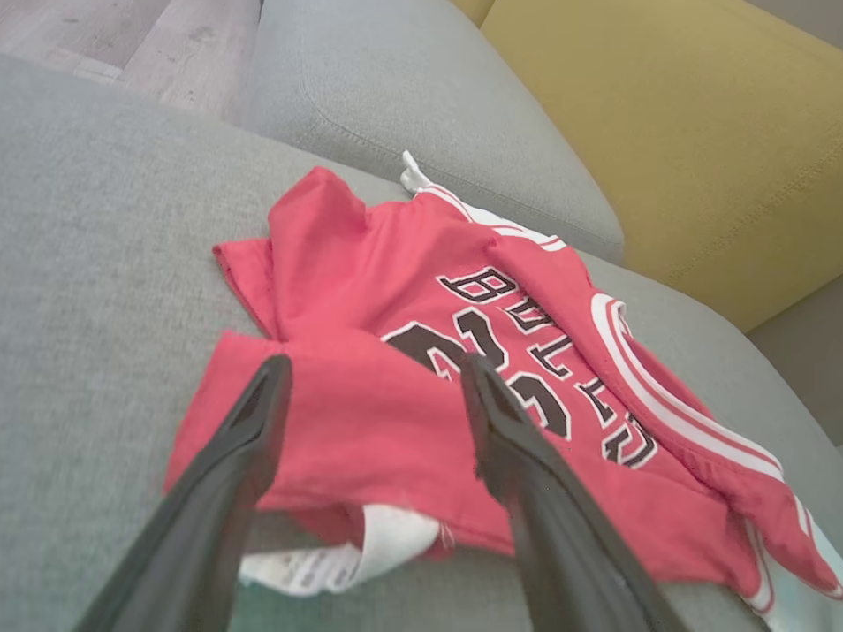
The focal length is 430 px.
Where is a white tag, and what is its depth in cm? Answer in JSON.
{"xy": [308, 571], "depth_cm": 12.4}
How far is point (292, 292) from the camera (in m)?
0.18
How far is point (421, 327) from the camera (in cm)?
20.4
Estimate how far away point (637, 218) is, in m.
0.70
